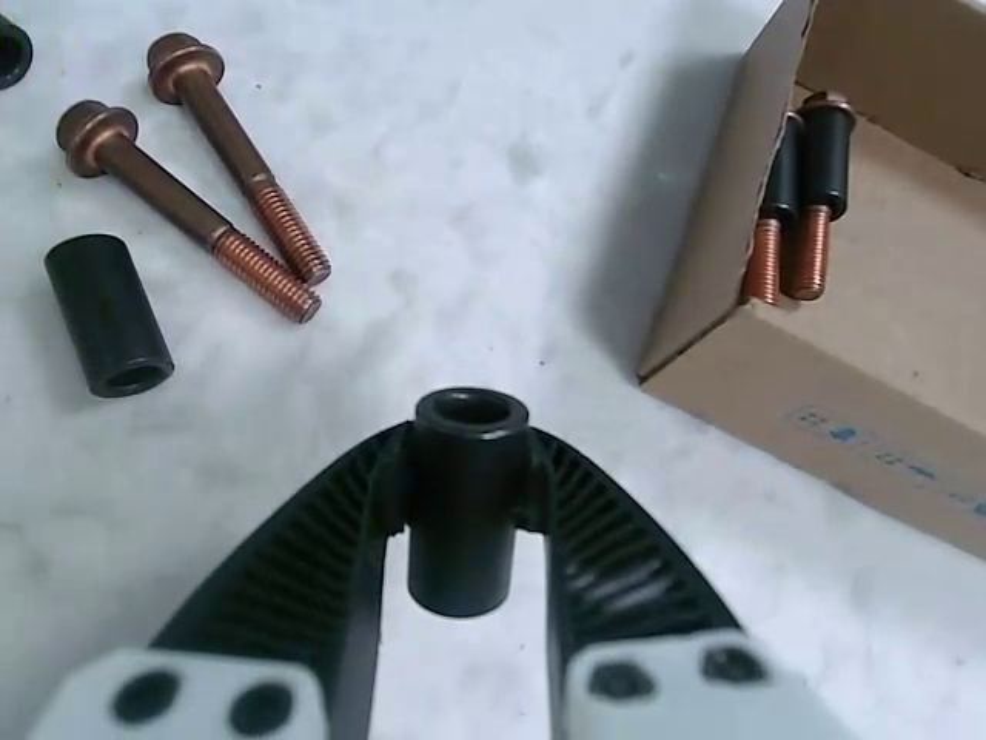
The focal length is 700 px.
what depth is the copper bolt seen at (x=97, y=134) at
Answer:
16 cm
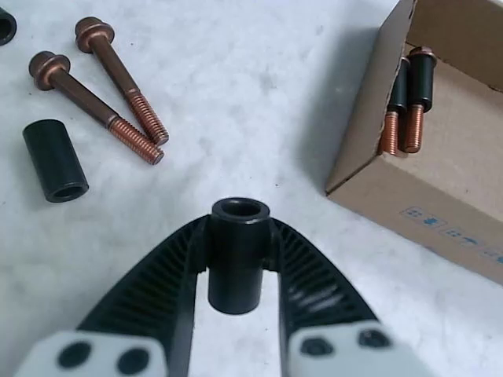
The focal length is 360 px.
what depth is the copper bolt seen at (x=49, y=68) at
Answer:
16 cm
